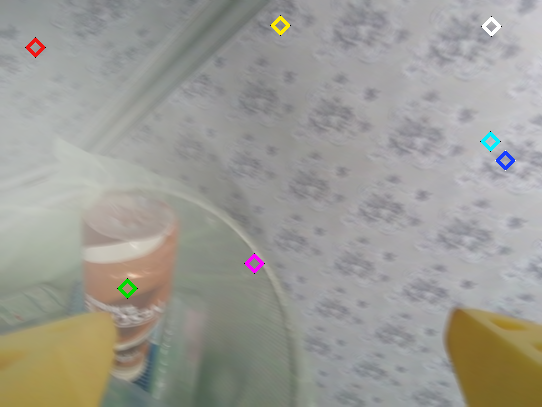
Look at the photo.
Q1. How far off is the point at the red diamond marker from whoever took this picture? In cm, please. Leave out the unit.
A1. 24.1

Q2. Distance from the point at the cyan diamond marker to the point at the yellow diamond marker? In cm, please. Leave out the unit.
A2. 22.7

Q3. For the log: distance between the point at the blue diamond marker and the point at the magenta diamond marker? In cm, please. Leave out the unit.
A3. 24.6

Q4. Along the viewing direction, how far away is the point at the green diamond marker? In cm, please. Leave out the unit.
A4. 20.0

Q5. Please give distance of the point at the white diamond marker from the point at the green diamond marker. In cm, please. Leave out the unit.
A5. 33.1

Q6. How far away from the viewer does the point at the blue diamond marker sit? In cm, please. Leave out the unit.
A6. 29.7

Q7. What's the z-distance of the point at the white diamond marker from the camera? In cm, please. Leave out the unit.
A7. 26.2

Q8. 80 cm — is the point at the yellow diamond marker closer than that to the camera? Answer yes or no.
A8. Yes.

